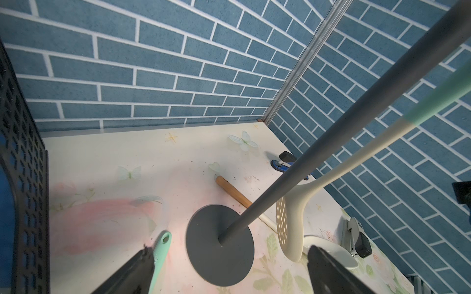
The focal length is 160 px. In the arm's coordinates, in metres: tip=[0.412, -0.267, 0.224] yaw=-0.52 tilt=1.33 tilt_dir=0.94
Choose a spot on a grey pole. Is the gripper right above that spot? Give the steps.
Grey pole: pixel (372, 102)
Where the gripper would land: below the picture
Gap right in the picture ≈ 0.072 m
Gap up in the picture ≈ 0.077 m
Picture right, in the arm's axes = (cos(yaw), sin(yaw)) = (cos(-0.52), sin(-0.52)) = (0.868, -0.497)
Picture up, in the arm's axes = (-sin(yaw), cos(yaw)) = (0.497, 0.868)
Move = gap right × picture right + gap up × picture up = 0.072 × (0.868, -0.497) + 0.077 × (0.497, 0.868) = (0.101, 0.031) m
Goal = tip + move = (0.412, -0.267) + (0.101, 0.031) = (0.513, -0.236) m
Distance to move = √(0.101² + 0.031²) = 0.106 m
Lined up (within 0.02 m)? 0.106 ≥ 0.02, so no
